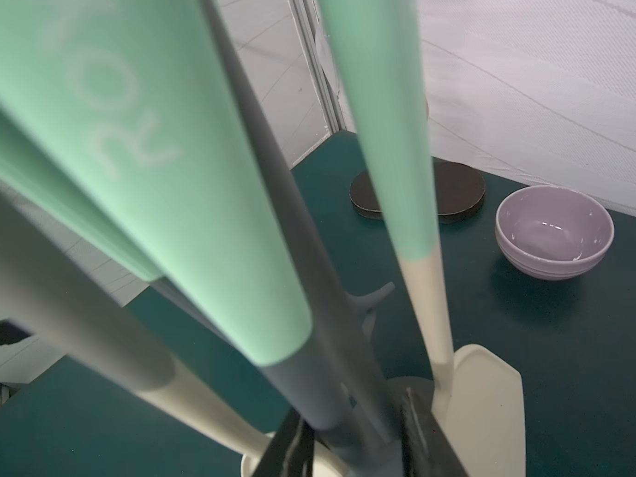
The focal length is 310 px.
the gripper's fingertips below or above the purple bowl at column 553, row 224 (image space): below
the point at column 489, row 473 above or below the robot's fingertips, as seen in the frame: below
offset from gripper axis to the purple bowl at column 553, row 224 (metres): 0.255 right; 0.086 down
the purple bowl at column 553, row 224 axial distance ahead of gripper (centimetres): 30.2
